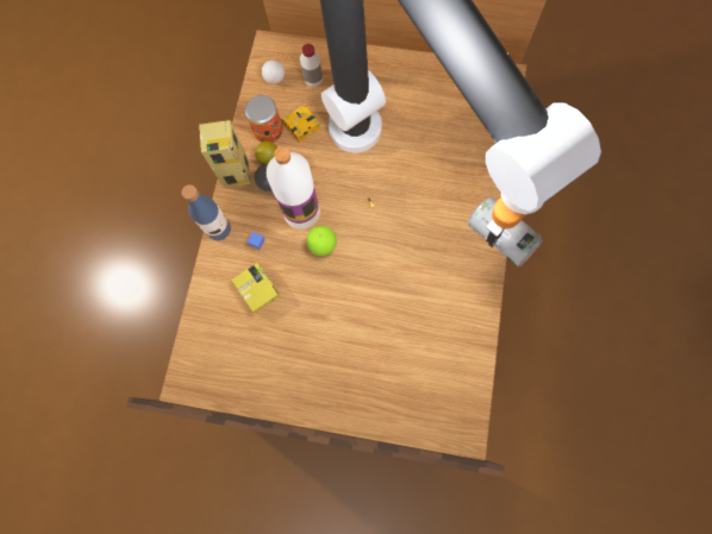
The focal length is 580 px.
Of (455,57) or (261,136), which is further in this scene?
(261,136)

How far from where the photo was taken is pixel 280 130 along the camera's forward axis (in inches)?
56.05

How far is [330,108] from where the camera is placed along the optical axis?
4.302ft

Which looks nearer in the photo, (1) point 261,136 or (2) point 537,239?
(2) point 537,239

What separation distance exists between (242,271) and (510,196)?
0.74 meters

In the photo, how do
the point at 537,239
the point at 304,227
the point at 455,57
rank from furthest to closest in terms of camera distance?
the point at 304,227
the point at 537,239
the point at 455,57

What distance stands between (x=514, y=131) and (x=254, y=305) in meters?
0.76

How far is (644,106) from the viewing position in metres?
2.28

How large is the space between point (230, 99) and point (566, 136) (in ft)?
6.12

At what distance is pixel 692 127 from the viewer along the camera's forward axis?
2.25 meters

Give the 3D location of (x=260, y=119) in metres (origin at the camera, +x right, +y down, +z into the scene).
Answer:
(-0.223, -0.343, 1.339)

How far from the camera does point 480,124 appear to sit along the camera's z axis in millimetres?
1440

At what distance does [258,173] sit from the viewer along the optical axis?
1356 mm

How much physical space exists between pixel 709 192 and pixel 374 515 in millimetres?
1691

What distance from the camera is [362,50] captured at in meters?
1.11

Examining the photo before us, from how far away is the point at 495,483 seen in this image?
193.6 cm

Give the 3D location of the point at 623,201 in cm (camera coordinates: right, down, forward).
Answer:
(100.3, -24.7, 217.6)
